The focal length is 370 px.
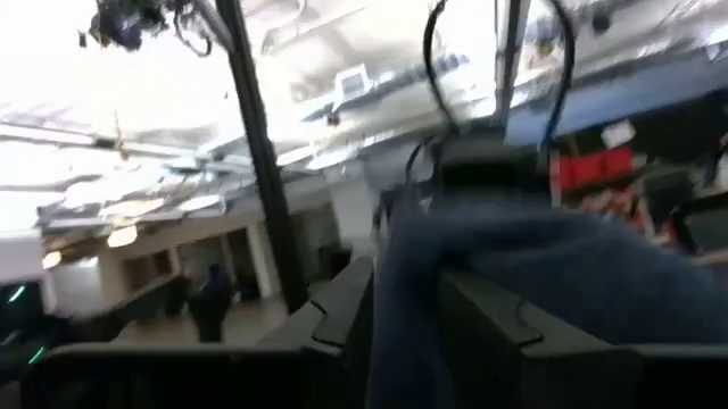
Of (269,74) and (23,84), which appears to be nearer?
(23,84)

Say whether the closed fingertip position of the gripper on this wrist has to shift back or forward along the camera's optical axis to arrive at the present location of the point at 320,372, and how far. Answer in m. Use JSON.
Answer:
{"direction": "back", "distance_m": 0.067}

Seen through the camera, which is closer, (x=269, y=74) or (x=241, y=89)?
(x=241, y=89)

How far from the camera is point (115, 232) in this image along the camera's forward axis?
16.127 ft

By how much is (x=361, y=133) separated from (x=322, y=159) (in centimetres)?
64.8

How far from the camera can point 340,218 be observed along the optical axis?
5.19 metres

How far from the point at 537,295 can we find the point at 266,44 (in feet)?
12.13

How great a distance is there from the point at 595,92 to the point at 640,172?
9.518ft

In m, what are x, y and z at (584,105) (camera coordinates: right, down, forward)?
(2.573, -1.189, 4.277)

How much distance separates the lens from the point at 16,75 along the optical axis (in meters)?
2.58

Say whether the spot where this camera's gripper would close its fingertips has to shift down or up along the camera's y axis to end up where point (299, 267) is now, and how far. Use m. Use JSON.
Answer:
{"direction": "down", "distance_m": 0.089}

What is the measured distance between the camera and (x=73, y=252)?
15.542 feet

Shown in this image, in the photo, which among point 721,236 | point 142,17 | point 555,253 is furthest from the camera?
point 142,17

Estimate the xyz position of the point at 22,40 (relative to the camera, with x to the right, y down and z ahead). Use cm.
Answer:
(-218.8, -106.2, 233.3)

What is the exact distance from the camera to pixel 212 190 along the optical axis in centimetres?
517.3

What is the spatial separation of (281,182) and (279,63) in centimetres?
334.6

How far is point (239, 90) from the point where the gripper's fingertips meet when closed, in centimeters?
64.3

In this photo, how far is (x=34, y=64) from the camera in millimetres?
2536

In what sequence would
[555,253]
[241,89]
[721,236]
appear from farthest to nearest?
1. [721,236]
2. [241,89]
3. [555,253]

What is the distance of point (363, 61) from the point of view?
3.87 m

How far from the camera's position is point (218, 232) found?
5.16 metres

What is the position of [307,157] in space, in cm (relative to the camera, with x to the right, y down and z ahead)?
(-79.7, -68.6, 515.6)

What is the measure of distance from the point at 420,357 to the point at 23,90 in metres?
3.79

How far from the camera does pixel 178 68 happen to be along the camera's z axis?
3.08 m

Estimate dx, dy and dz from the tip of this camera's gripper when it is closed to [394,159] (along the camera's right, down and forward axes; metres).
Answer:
(0.398, -0.668, 5.010)

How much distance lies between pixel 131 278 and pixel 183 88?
300.9 cm

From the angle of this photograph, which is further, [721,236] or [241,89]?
[721,236]
